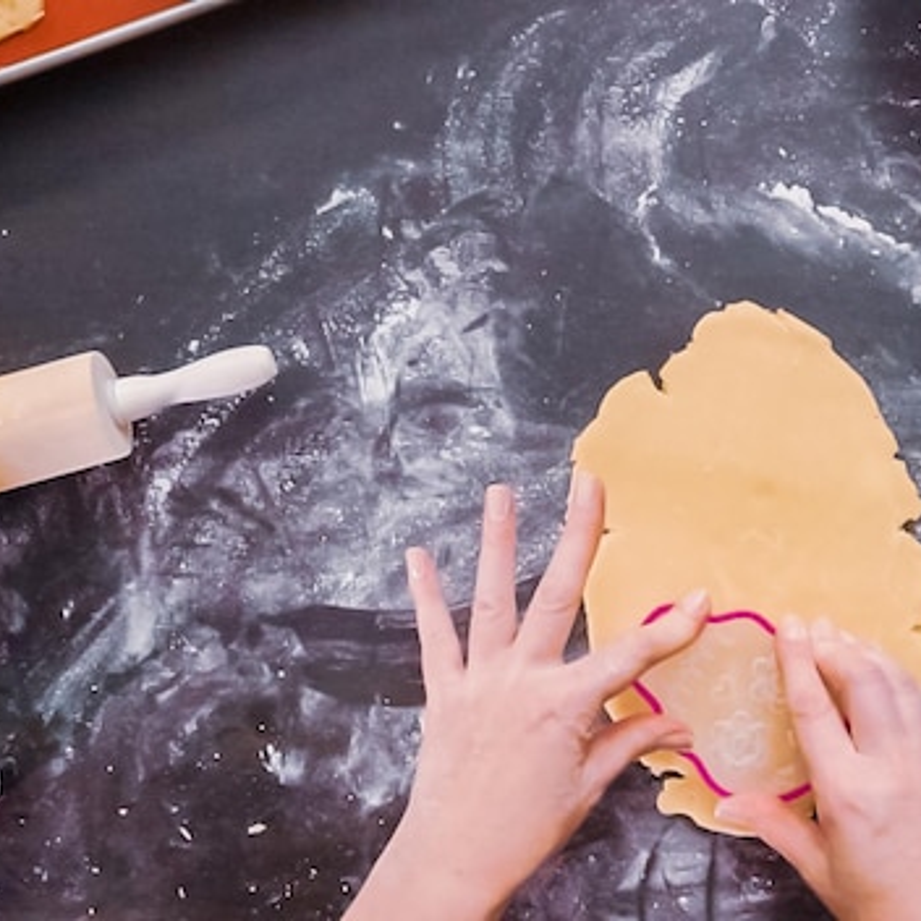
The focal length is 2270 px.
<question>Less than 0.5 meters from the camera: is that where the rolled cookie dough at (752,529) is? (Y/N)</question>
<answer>N</answer>
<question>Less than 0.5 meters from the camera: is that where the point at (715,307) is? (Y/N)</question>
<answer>N</answer>
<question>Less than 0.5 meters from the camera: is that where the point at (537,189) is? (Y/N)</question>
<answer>N</answer>
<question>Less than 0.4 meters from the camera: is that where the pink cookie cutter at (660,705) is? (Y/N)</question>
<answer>N</answer>
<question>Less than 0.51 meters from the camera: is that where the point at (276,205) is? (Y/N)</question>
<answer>N</answer>
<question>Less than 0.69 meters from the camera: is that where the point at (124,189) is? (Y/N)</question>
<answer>N</answer>
